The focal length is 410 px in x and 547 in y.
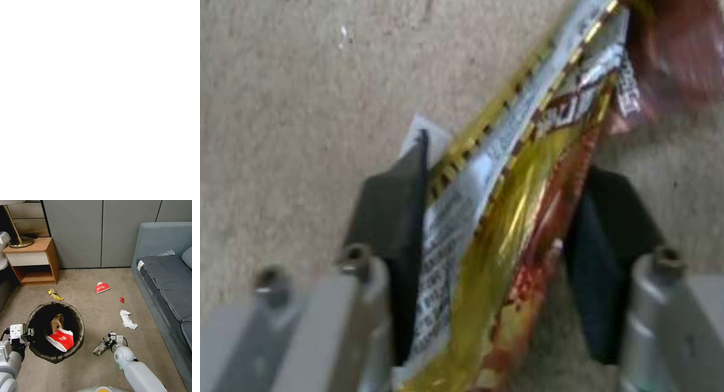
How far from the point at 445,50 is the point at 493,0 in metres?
0.023

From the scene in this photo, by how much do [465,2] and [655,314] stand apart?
0.111 metres

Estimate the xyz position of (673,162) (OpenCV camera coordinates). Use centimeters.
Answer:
(6.8, -0.8, 13.1)

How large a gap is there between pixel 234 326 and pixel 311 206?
3.22 inches

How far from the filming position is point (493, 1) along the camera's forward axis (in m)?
0.154

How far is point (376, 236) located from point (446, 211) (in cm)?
3.2

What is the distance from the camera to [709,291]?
73mm

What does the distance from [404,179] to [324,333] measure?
4.9 centimetres

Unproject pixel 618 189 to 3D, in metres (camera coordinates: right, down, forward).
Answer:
(0.040, -0.001, 0.106)

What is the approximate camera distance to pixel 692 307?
0.073m

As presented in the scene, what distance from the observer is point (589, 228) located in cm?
10.3

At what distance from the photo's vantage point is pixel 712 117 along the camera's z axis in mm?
131

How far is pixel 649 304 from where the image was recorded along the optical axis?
84 mm

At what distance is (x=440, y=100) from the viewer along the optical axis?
15.3 cm

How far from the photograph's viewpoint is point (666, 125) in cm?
13.3

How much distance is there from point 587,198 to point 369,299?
58 millimetres

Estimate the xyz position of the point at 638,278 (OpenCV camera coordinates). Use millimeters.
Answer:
(36, 13, 85)

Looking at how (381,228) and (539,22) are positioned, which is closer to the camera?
(381,228)

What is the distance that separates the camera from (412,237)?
97 mm
